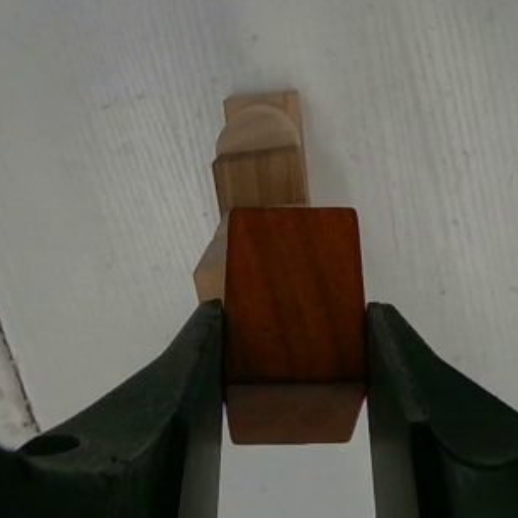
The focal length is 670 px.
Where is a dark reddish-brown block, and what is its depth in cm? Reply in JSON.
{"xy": [292, 286], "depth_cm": 13.7}
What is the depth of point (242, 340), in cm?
13.2
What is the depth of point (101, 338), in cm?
30.0
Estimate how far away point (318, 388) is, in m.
0.131
